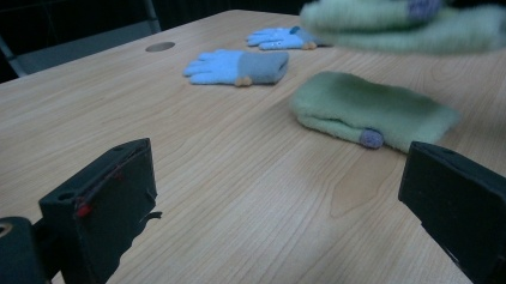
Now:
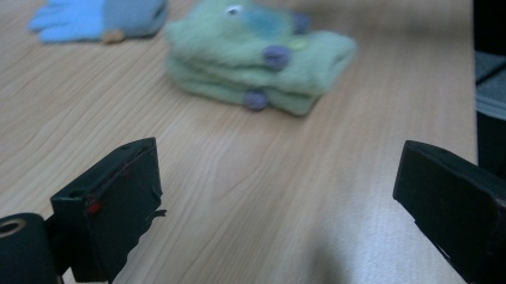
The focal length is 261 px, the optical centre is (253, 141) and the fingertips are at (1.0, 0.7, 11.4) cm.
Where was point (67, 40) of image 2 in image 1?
[209, 82]
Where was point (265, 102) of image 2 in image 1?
[381, 142]
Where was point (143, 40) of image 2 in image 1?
[266, 86]
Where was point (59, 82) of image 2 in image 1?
[201, 110]
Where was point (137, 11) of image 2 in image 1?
[265, 64]
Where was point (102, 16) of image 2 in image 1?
[237, 67]
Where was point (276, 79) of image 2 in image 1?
[391, 125]
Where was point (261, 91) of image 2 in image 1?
[378, 132]
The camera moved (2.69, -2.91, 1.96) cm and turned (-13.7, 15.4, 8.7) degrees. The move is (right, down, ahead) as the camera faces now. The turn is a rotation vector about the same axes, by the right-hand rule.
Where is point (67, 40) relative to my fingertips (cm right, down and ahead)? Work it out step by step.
Match in image 1: (209, 82)
Lens distortion: small
Corrected for the turn = (209, 82) rotated by (13.7, -15.4, -8.7) degrees = (108, 16)
Parallax in x = 108 - 67 = 41 px
Pixels from centre = 108 - 253 = -145 px
Depth = (focal length * move right - pixels from centre * move ahead) / parallax = (261 * 2.69 - (-145) * 1.96) / 41 = (702.09 - (-284.2)) / 41 = 986.29 / 41 = 24.1 cm
Right of the camera: about -17.3 cm
Down from the camera: about -9.5 cm
Offset = (right, down, depth) - fingertips = (-17.3, -9.5, 24.1) - (1.0, 0.7, 11.4) = (-18.3, -10.2, 12.7) cm
Between the fingers? no
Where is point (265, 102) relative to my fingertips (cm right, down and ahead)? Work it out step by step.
Match in image 1: (381, 142)
Lens distortion: small
Corrected for the turn = (381, 142) rotated by (13.7, -15.4, -8.7) degrees = (299, 68)
Parallax in x = 299 - 265 = 34 px
Pixels from centre = 299 - 253 = 46 px
Depth = (focal length * move right - pixels from centre * move ahead) / parallax = (261 * 2.69 - 46 * 1.96) / 34 = (702.09 - 90.16) / 34 = 611.93 / 34 = 18.0 cm
Right of the camera = (x - centre x) * depth / focal length = (265 - 253) * 18.0 / 261 = 0.8 cm
Down from the camera = (y - centre y) * depth / focal length = (102 - 141) * 18.0 / 261 = -2.7 cm
Offset = (right, down, depth) - fingertips = (0.8, -2.7, 18.0) - (1.0, 0.7, 11.4) = (-0.2, -3.4, 6.6) cm
Between the fingers? no
